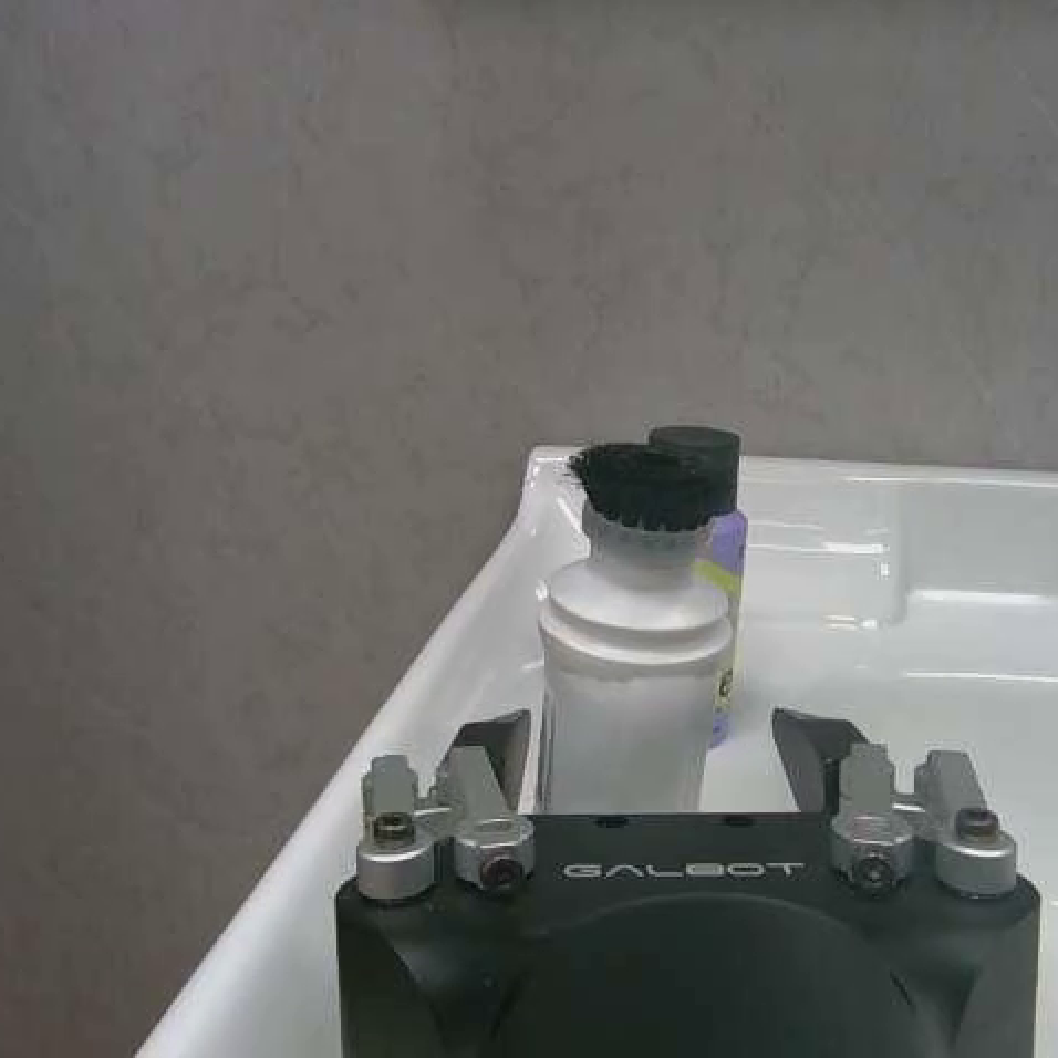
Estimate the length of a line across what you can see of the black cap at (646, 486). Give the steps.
Real size ≈ 2.5 cm
Edge pixels: (585, 486), (713, 486)
Size in pixels = 713 - 585 = 128 px
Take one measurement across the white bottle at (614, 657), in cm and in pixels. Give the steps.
Real size ≈ 3.7 cm
Edge pixels: (545, 656), (726, 659)
Size in pixels = √((726 - 545)² + (659 - 656)²) = 181 px
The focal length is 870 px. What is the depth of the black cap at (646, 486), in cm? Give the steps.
Depth = focal length × real size / size in pixels = 870 × 2.5 / 128 = 17.0 cm
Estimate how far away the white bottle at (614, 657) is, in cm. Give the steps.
Depth = focal length × real size / size in pixels = 870 × 3.7 / 181 = 17.8 cm
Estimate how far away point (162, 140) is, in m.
0.504
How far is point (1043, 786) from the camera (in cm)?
42.2
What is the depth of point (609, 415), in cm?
52.5
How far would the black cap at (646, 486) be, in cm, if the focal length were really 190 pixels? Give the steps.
Depth = focal length × real size / size in pixels = 190 × 2.5 / 128 = 3.7 cm
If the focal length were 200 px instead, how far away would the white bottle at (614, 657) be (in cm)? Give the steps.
Depth = focal length × real size / size in pixels = 200 × 3.7 / 181 = 4.1 cm
